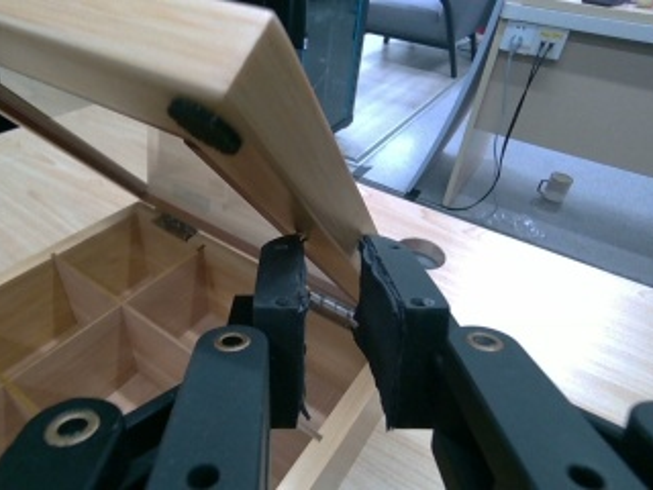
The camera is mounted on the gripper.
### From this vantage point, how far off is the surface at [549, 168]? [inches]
84.9in

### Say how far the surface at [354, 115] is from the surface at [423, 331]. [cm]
251.1cm

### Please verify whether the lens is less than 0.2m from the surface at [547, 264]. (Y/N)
N

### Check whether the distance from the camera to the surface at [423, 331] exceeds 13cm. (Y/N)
N

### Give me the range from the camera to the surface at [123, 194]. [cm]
47.2cm

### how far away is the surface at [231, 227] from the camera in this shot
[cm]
30.4cm

